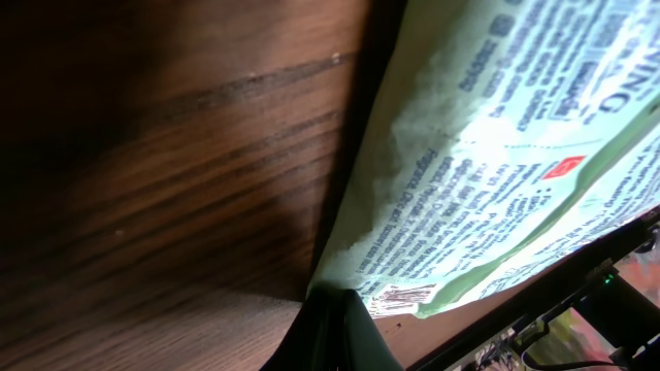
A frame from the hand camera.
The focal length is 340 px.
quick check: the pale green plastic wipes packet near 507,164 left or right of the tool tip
Right

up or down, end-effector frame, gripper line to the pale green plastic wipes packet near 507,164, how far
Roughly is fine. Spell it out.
Forty-seven millimetres up

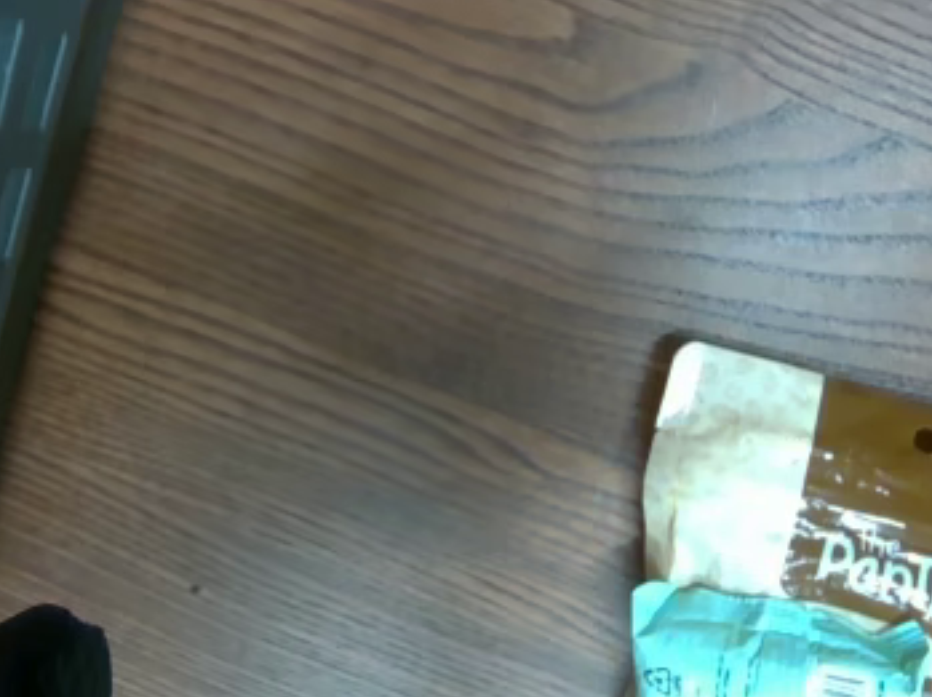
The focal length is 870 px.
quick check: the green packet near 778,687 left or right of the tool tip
Right

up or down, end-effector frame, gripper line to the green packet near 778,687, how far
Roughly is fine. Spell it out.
One hundred thirteen millimetres down

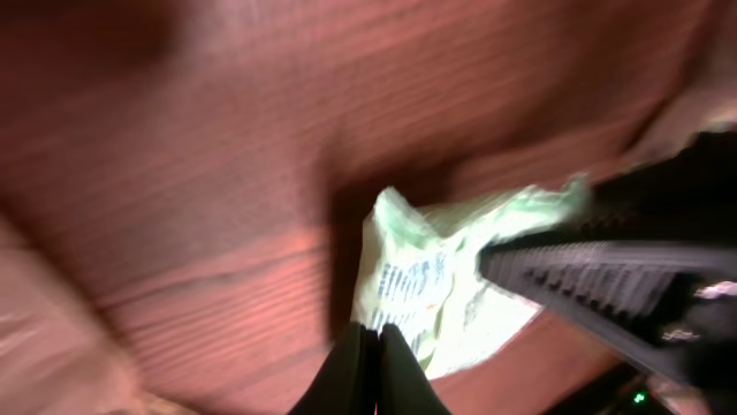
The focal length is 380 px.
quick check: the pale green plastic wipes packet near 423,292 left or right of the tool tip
Right

